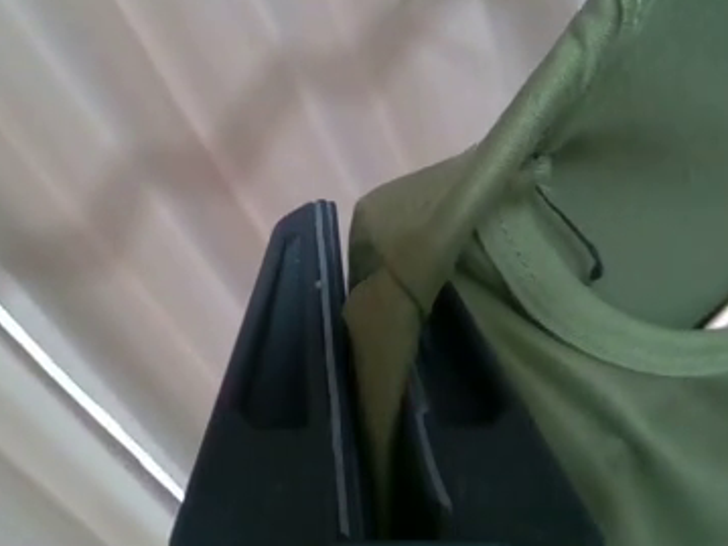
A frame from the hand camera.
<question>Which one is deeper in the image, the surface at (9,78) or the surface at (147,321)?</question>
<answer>the surface at (147,321)</answer>
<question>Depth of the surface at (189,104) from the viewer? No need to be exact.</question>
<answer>approx. 609 mm</answer>
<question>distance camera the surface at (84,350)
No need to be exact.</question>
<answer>approx. 647 mm</answer>
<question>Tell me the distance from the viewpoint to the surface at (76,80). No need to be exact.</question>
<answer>approx. 544 mm</answer>
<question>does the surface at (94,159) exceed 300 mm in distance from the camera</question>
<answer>yes</answer>
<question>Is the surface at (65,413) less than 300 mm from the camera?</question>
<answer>no</answer>
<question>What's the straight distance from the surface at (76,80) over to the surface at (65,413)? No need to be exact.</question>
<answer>approx. 339 mm</answer>
